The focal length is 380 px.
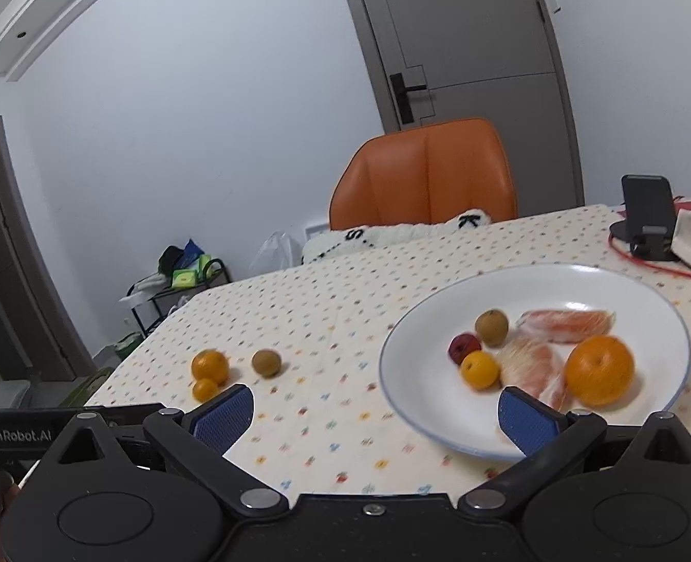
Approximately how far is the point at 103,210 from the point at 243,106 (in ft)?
3.74

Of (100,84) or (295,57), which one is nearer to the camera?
(295,57)

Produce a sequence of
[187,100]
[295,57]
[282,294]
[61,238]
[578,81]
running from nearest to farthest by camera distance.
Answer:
[282,294] → [578,81] → [295,57] → [187,100] → [61,238]

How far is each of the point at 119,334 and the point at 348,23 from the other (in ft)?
8.01

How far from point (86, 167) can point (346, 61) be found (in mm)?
1697

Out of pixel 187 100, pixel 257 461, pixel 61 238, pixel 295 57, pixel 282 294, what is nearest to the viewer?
pixel 257 461

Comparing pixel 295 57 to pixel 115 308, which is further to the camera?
pixel 115 308

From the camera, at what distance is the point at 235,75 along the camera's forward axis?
1.63m

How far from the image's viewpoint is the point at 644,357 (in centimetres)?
18.7

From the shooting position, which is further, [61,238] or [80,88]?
[61,238]

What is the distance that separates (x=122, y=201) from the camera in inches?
78.49

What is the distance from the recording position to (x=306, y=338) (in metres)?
0.39

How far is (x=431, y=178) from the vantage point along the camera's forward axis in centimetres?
86.0

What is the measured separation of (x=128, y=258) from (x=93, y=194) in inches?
19.24

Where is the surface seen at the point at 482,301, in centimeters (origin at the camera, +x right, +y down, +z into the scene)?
(11.3, 1.6, 30.3)

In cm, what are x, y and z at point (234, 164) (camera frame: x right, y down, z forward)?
(-56.2, -58.3, 181.8)

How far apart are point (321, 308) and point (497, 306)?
0.21 meters

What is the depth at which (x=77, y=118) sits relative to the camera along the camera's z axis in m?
1.81

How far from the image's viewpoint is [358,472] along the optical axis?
212 millimetres

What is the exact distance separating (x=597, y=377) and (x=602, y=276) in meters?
0.12

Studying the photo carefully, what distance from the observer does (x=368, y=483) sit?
20.2cm

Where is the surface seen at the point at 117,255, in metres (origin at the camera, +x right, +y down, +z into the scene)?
(-1.465, -0.176, 2.147)

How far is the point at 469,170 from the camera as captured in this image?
30.09 inches
